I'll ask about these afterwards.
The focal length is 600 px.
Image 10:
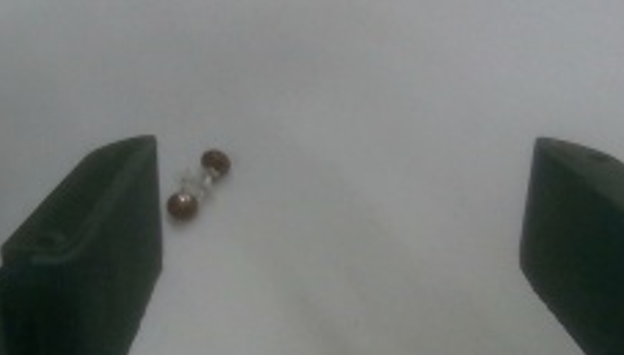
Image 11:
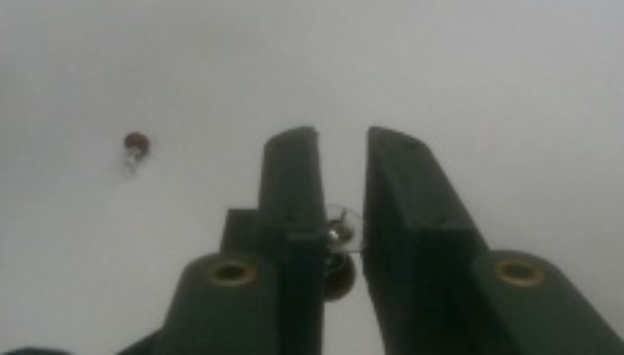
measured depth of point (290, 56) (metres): 0.299
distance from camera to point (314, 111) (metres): 0.273
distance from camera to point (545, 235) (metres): 0.221
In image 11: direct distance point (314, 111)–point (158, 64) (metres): 0.092
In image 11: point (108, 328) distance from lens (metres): 0.218
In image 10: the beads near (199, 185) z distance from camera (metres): 0.228
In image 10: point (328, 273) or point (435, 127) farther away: point (435, 127)
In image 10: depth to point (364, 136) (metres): 0.232
